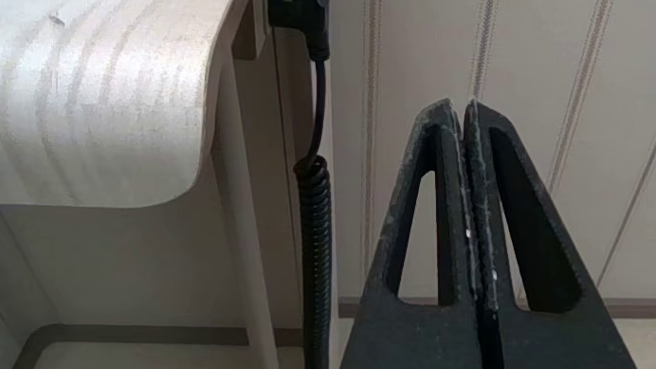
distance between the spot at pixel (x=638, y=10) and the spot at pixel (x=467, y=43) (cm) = 17
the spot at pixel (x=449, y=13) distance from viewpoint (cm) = 57
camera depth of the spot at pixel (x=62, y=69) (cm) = 25
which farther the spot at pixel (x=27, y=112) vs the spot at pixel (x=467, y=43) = spot at pixel (x=467, y=43)
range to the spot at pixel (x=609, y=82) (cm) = 61
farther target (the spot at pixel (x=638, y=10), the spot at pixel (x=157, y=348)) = spot at pixel (x=157, y=348)
